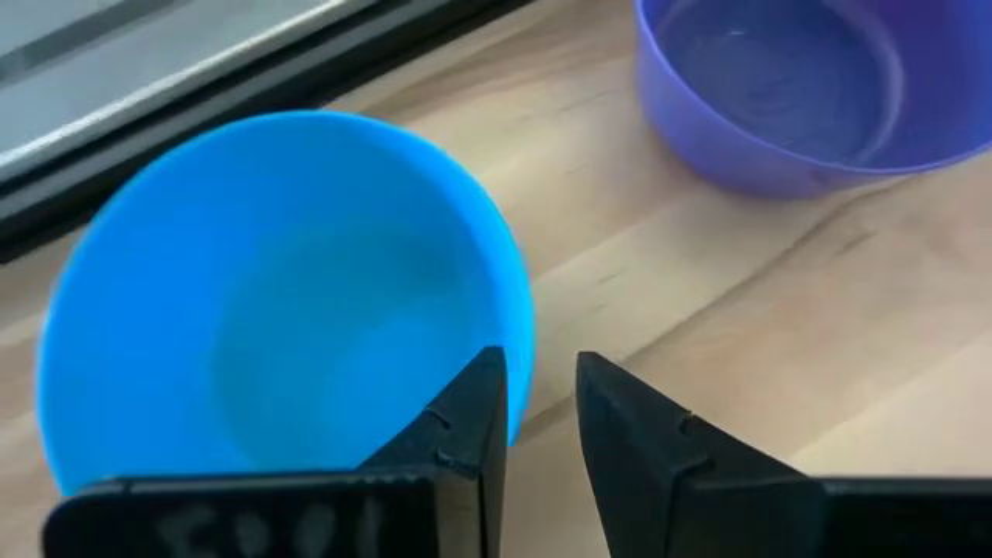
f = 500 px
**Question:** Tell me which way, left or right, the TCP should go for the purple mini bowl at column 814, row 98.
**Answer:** Right for the purple mini bowl at column 814, row 98.

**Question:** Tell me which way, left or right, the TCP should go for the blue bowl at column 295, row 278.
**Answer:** Left for the blue bowl at column 295, row 278.

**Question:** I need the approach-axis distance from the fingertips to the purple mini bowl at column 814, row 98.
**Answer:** 9.7 centimetres in the pointing direction.

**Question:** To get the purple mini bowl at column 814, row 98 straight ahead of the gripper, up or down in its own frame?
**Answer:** You'd move up.

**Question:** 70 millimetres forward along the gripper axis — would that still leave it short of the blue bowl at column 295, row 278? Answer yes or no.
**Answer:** no

